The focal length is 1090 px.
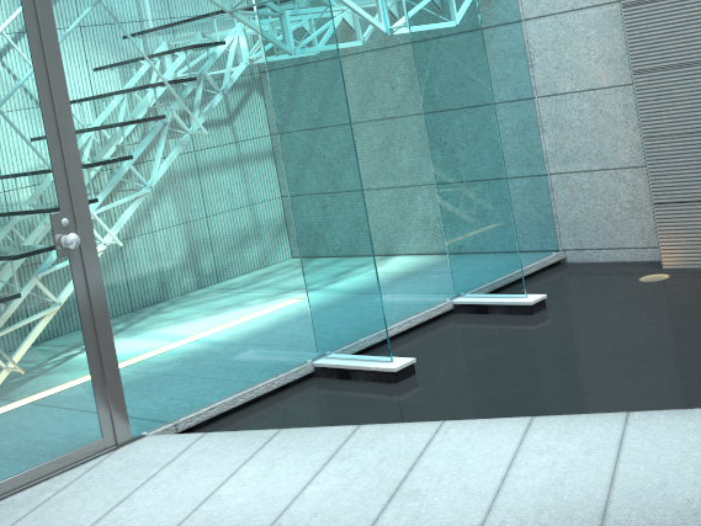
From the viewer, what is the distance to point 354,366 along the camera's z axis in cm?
420

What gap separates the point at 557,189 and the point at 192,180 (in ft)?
7.92

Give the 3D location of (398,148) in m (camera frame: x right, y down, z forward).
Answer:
(0.21, -0.51, 4.80)

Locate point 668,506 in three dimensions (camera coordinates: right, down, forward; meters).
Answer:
(0.71, 0.54, 2.56)

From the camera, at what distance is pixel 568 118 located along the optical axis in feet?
18.2

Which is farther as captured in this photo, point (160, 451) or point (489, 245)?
point (489, 245)

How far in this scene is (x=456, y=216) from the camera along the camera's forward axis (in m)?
4.97

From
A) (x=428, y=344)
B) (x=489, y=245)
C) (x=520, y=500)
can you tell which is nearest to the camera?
(x=520, y=500)

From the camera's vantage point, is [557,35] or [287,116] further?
[557,35]

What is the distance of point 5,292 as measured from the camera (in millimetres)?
3366

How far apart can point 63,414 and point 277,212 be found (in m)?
1.18

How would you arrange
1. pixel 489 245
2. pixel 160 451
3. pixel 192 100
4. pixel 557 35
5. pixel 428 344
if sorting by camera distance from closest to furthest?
1. pixel 160 451
2. pixel 192 100
3. pixel 428 344
4. pixel 489 245
5. pixel 557 35

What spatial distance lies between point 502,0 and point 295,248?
196cm

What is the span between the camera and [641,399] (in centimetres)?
348

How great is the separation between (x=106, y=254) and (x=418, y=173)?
1728 mm

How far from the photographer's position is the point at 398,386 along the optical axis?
4.05 metres

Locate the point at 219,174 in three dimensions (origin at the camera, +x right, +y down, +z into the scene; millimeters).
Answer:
(-484, -328, 4024)

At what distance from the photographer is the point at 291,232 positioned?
430 cm

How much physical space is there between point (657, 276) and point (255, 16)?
88.1 inches

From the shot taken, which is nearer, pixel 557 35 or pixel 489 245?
pixel 489 245

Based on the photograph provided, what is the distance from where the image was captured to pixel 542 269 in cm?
566

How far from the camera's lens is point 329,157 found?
162 inches

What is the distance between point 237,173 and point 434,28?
1278mm
